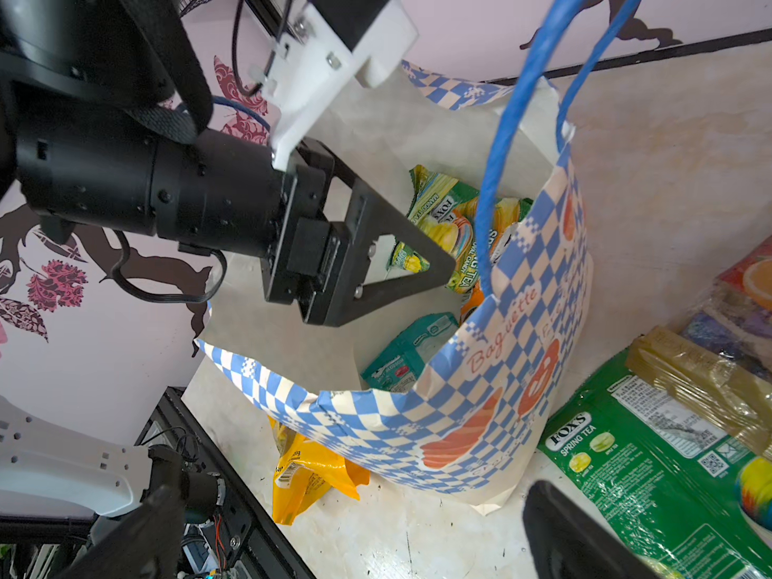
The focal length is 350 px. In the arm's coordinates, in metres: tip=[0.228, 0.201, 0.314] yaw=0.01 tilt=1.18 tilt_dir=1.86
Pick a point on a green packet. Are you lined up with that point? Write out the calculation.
Green packet: pixel (646, 457)
Going straight down, the gripper lands at: (556, 559)
Offset right in the picture ≈ 0.087 m
Offset up in the picture ≈ 0.057 m
Picture right, in the arm's axes = (cos(yaw), sin(yaw)) = (cos(0.01), sin(0.01)) = (1.000, 0.010)
Picture up, in the arm's axes = (-sin(yaw), cos(yaw)) = (-0.010, 1.000)
Move = offset right × picture right + offset up × picture up = 0.087 × (1.000, 0.010) + 0.057 × (-0.010, 1.000) = (0.086, 0.058) m
Goal = tip + move = (0.228, 0.201) + (0.086, 0.058) = (0.314, 0.259) m
Distance to move = √(0.086² + 0.058²) = 0.104 m
Lined up (within 0.02 m)? 0.104 ≥ 0.02, so no
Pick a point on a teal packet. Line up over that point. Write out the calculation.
Teal packet: pixel (393, 372)
Going straight down, the gripper lands at: (556, 559)
Offset right in the picture ≈ -0.125 m
Offset up in the picture ≈ 0.180 m
Picture right, in the arm's axes = (cos(yaw), sin(yaw)) = (cos(0.01), sin(0.01)) = (1.000, 0.010)
Picture up, in the arm's axes = (-sin(yaw), cos(yaw)) = (-0.010, 1.000)
Move = offset right × picture right + offset up × picture up = -0.125 × (1.000, 0.010) + 0.180 × (-0.010, 1.000) = (-0.127, 0.179) m
Goal = tip + move = (0.228, 0.201) + (-0.127, 0.179) = (0.101, 0.380) m
Distance to move = √((-0.127)² + 0.179²) = 0.219 m
Already lined up (within 0.02 m)? 0.219 ≥ 0.02, so no
